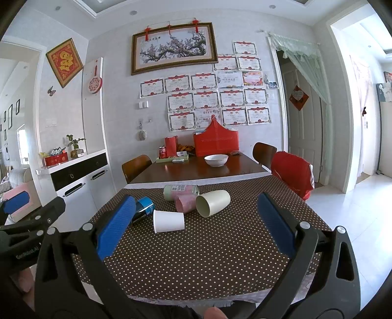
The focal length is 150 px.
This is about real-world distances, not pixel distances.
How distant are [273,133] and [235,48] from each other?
1065 mm

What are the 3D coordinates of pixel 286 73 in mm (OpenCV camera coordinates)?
(1561, -1340, 2046)

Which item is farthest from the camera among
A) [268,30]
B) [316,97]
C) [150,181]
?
[316,97]

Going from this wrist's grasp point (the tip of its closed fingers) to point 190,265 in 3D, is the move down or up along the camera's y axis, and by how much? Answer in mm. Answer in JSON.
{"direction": "down", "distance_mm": 223}

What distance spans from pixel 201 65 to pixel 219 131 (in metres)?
0.76

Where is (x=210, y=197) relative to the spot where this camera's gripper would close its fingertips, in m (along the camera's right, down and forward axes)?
(0.041, 0.108, 0.333)

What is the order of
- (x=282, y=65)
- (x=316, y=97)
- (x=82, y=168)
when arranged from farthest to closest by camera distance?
(x=282, y=65)
(x=316, y=97)
(x=82, y=168)

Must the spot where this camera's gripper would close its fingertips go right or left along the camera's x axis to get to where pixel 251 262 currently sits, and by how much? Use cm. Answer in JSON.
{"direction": "right", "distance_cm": 12.1}

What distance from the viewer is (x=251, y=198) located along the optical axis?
0.55 meters

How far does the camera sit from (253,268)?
235 mm

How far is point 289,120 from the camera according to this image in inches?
89.34

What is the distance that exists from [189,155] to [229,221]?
1086 mm

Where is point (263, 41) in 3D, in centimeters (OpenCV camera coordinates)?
(80.3, -133.4, 134.7)

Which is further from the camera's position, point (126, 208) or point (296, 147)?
point (296, 147)

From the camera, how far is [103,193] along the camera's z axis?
1408 mm

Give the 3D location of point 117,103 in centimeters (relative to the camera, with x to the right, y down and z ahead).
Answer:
(-91.4, -54.3, 151.5)

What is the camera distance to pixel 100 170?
1.43m

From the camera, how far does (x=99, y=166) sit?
143.9 centimetres

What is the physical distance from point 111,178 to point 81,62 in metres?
1.64

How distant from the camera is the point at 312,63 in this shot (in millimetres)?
1344

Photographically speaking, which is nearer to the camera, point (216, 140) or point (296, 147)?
point (216, 140)

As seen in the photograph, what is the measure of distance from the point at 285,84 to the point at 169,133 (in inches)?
85.72

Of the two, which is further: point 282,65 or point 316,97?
point 282,65

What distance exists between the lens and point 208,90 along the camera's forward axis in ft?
4.87

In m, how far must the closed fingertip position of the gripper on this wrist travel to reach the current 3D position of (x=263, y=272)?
0.27

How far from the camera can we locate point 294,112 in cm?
212.6

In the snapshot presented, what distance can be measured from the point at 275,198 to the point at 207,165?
0.64 m
